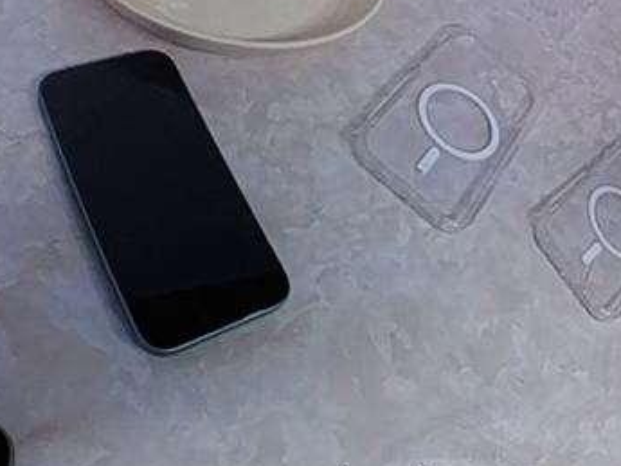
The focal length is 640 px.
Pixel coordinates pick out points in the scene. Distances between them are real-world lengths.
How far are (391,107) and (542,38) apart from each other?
17.5 centimetres

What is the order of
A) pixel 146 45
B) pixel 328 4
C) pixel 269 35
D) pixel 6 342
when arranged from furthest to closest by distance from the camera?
pixel 328 4, pixel 269 35, pixel 146 45, pixel 6 342

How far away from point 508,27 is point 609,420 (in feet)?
0.925

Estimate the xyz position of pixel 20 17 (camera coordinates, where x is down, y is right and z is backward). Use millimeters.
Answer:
(-112, -153, -298)

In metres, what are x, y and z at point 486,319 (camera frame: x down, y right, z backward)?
(0.044, 0.089, -0.312)

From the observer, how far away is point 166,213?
0.888 feet

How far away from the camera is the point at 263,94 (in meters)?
0.328

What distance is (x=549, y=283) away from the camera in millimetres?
338

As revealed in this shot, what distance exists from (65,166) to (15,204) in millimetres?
28

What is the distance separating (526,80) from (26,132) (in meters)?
0.317

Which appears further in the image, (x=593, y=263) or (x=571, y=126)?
(x=571, y=126)

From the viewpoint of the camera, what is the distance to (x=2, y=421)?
0.218 metres

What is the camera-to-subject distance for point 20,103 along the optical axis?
0.278 metres

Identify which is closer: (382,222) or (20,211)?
(20,211)

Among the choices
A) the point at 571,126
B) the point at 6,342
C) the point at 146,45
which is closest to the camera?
the point at 6,342

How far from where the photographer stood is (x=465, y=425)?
0.926 ft

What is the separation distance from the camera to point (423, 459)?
0.879ft

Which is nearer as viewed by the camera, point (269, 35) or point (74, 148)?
point (74, 148)

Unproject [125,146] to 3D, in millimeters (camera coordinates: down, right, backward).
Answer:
(-39, -84, -277)

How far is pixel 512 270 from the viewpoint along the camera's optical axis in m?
0.332

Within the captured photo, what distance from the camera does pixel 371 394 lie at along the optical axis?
27.4 centimetres

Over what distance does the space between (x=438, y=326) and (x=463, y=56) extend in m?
0.191

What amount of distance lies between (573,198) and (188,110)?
0.238m
